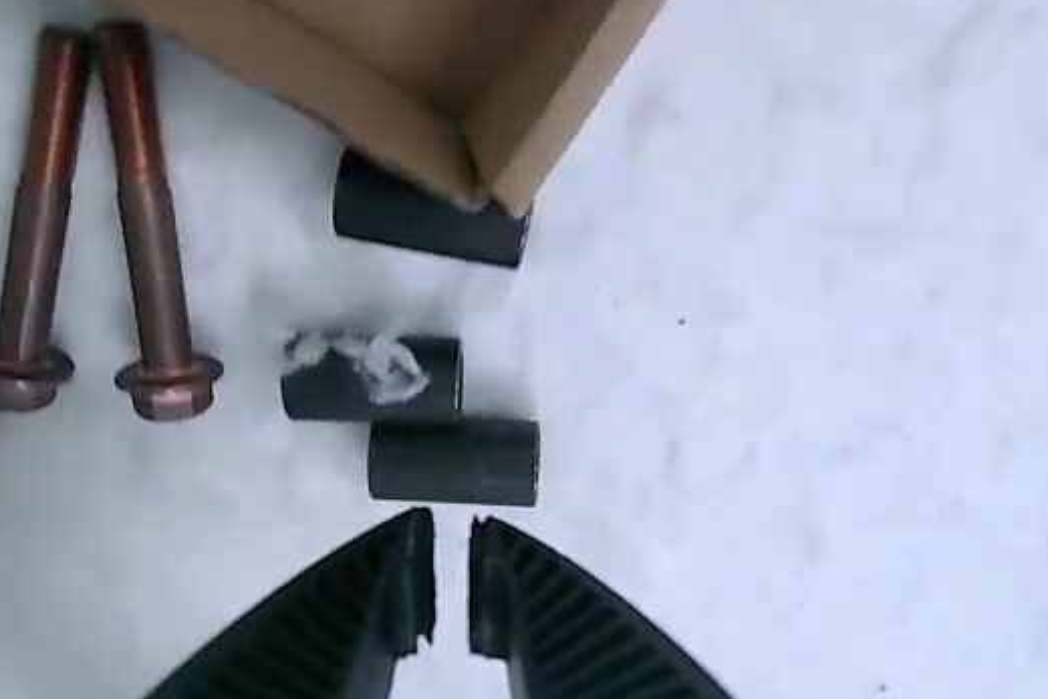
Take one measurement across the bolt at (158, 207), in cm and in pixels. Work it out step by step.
Physical size ≈ 6.7 cm
Edge pixels: (149, 46), (171, 420)
Size in pixels = √((171 − 149)² + (420 − 46)²) = 375 px
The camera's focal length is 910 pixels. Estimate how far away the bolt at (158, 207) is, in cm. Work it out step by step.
Distance = focal length × physical size / size in pixels = 910 × 6.7 / 375 = 16.3 cm
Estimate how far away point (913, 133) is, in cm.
16.2
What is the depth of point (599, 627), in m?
0.107
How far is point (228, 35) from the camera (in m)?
0.130
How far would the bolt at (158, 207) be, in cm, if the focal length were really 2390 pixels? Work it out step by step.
Distance = focal length × physical size / size in pixels = 2390 × 6.7 / 375 = 42.7 cm
